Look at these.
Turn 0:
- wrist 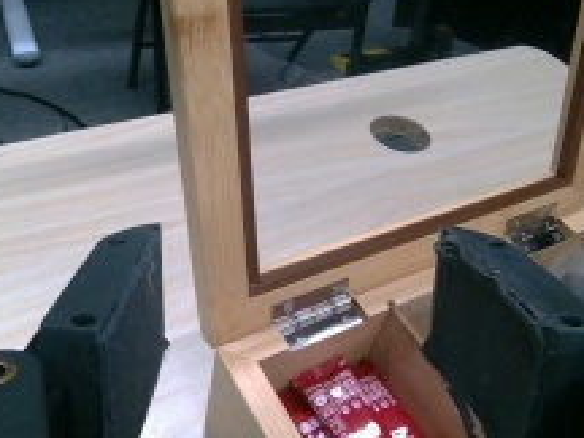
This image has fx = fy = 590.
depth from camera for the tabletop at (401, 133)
10.0 inches.

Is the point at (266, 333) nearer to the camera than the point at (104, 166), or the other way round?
The point at (266, 333).

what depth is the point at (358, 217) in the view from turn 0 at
10.0 inches.

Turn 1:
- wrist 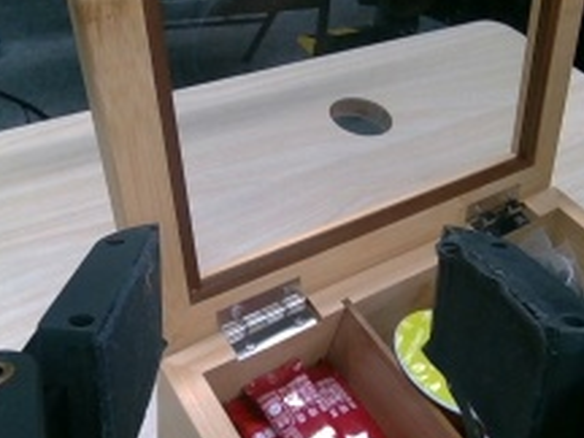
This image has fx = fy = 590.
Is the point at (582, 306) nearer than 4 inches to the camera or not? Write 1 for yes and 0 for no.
1

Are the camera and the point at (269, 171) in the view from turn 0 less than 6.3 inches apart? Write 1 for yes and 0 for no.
0

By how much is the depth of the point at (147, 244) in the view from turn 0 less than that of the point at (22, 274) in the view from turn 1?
8.5 inches.

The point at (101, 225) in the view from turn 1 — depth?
13.6 inches.

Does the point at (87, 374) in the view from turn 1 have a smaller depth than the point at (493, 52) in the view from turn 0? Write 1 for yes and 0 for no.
1

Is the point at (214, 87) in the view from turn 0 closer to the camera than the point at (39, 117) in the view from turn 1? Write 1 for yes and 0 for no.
1

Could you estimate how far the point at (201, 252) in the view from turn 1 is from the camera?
8.3 inches.

